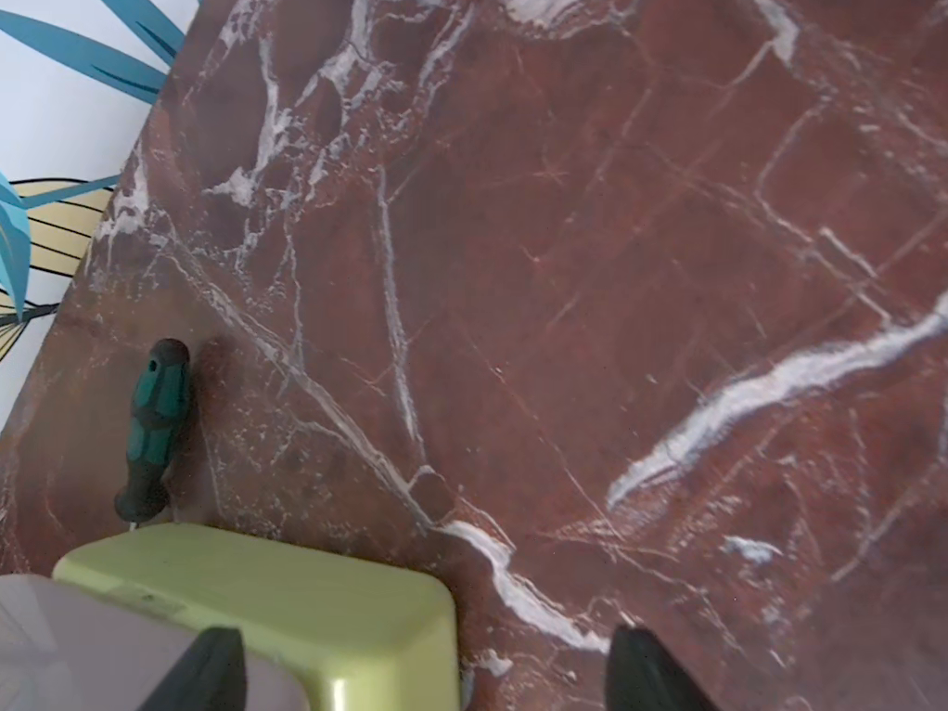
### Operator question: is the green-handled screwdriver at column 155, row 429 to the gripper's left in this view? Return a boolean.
true

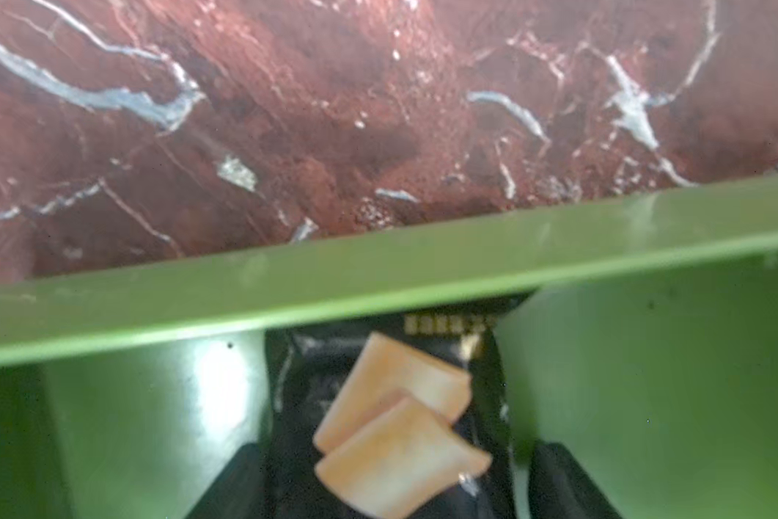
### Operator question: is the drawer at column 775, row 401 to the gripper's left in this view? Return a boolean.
false

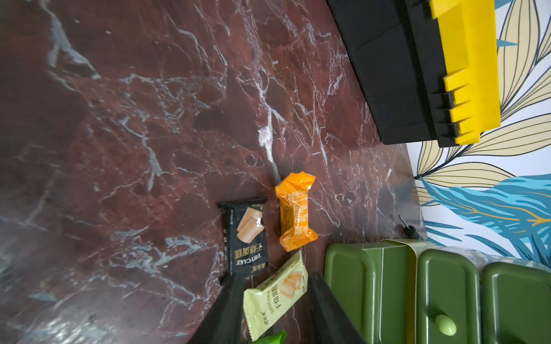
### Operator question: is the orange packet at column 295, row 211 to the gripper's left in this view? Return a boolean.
false

